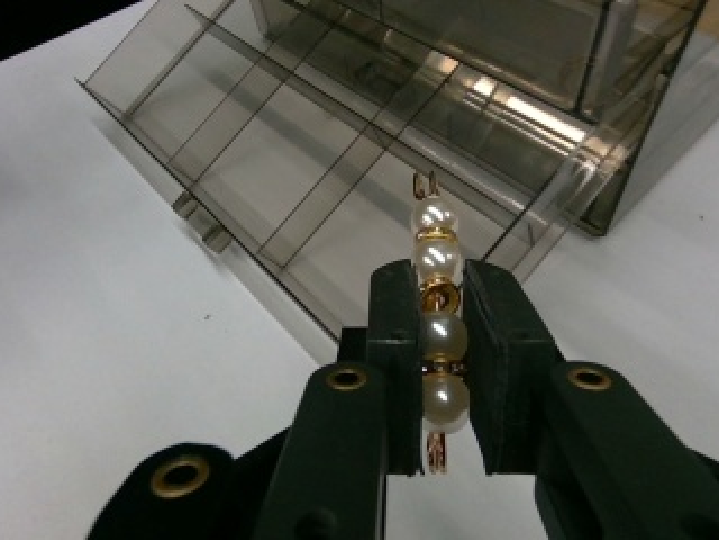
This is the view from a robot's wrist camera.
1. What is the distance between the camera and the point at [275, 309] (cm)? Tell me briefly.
18.8 cm, roughly.
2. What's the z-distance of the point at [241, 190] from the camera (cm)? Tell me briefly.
Roughly 22.8 cm from the viewpoint.
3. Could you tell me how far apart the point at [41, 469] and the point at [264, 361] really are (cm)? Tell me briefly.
About 7.8 cm apart.
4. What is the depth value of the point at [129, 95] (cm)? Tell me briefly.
I'd estimate 27.0 cm.
